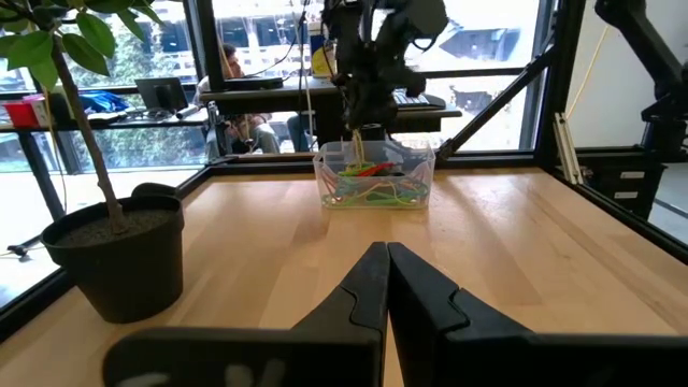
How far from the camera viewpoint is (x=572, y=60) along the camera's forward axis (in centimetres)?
64.1

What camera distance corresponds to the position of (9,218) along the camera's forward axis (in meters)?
2.800

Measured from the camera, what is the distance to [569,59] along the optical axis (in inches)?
25.22

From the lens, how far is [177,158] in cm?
362.3

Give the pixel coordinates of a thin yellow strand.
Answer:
(360, 147)

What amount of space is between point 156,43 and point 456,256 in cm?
335.8

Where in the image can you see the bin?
(323,162)

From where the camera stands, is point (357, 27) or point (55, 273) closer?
point (55, 273)

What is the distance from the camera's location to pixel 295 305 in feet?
1.186

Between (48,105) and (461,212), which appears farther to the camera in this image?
(48,105)

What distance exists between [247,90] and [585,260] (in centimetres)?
98.9

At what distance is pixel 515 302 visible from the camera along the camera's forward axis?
13.75 inches

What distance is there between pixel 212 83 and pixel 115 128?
4.345 ft

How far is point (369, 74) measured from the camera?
0.543 metres

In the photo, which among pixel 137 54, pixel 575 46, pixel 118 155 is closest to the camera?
pixel 575 46

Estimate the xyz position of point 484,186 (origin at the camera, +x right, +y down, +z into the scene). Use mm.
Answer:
(254, -20, 644)

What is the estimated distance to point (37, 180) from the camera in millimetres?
2482

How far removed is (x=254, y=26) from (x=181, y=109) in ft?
3.072

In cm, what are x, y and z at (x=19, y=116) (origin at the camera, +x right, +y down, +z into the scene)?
(-203.4, -50.1, 214.4)
